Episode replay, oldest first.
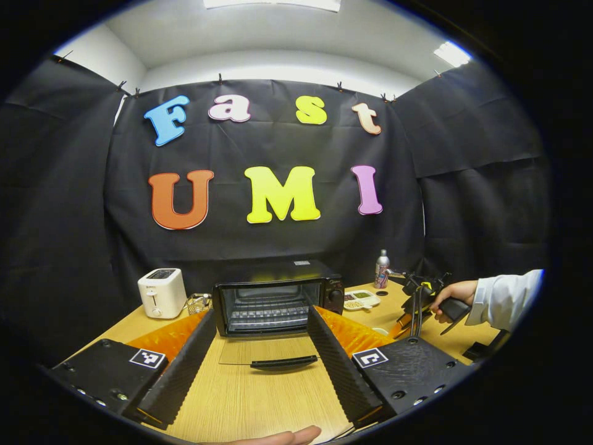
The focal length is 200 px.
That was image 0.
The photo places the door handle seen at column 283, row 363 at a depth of 281 mm.
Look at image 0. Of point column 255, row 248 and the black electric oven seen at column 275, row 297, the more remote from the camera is point column 255, row 248.
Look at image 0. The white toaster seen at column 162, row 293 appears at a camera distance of 446 mm.
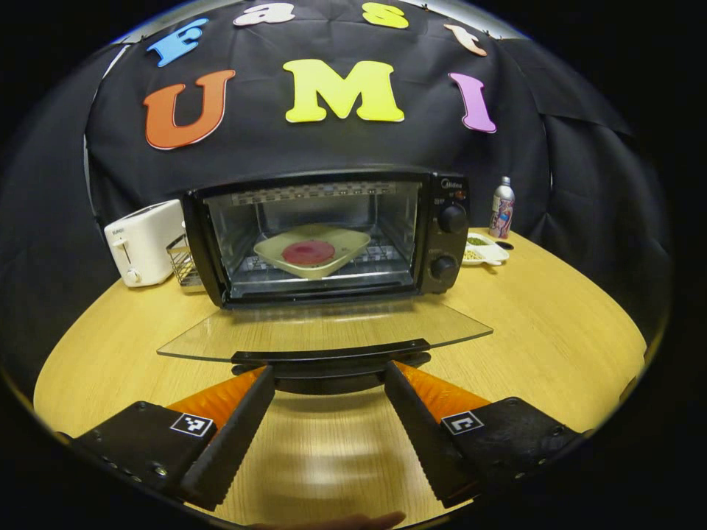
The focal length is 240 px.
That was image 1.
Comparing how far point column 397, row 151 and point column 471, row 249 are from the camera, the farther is point column 397, row 151.
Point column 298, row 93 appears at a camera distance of 451 mm.
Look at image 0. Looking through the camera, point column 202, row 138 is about 787 mm away.
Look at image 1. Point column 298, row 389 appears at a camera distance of 131 mm.
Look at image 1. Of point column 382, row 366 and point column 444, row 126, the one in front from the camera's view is point column 382, row 366.
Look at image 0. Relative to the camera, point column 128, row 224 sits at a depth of 665 mm.
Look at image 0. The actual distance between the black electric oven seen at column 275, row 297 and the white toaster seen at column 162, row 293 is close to 366 mm.
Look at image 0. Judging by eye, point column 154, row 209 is 706 mm from the camera.
